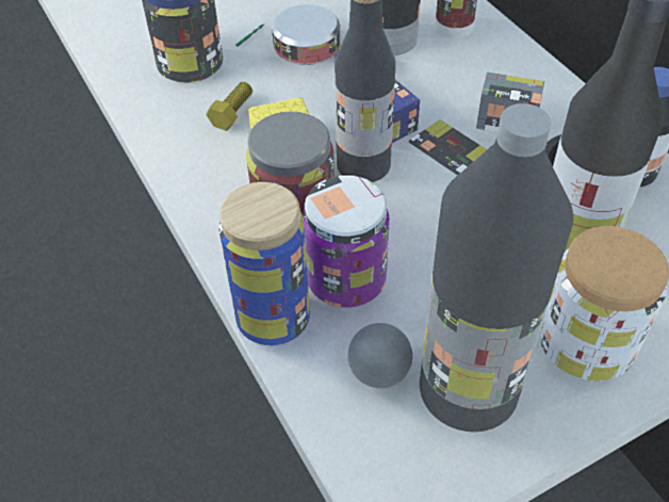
In camera coordinates, the point at (411,13) has a depth of 100 centimetres.
The Euclidean distance from the bottle at (493,275) to the jar at (346,241) measures 20 centimetres.
The camera sees the bottle at (493,275) at a depth of 54 centimetres.
